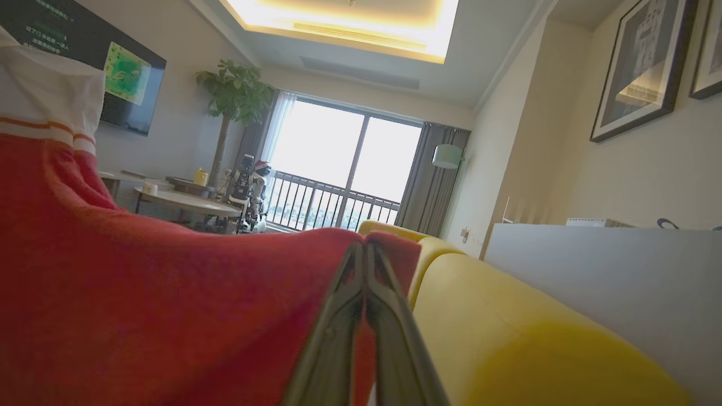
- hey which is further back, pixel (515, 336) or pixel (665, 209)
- Pixel (665, 209) is deeper.
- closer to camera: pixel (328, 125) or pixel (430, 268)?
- Pixel (430, 268) is the nearer one.
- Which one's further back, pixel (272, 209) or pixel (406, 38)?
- pixel (272, 209)
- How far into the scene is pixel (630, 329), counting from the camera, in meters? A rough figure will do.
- Around 0.5 m.
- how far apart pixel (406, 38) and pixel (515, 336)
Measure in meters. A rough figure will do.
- It's about 3.2 m.
